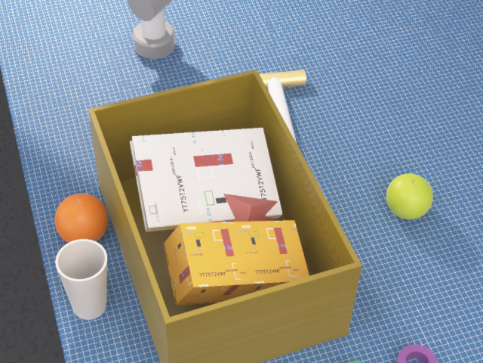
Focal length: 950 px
Q1. What is the true 3D distance from the book @ (201, 175) to the cup @ (83, 266)?
(A) 0.21 m
(B) 0.10 m
(C) 0.41 m
(D) 0.82 m
A1. A

Q2. Can you tell how far the book @ (201, 175) is from the camera?
(A) 0.23 m
(B) 0.75 m
(C) 1.34 m
(D) 0.42 m
A2. C

Q3. For this image, determine the depth of the cup @ (83, 266).
(A) 2.83 m
(B) 1.33 m
A3. B

Q4. Give me the depth of the surface at (411, 188).
(A) 2.89 m
(B) 1.43 m
A4. B

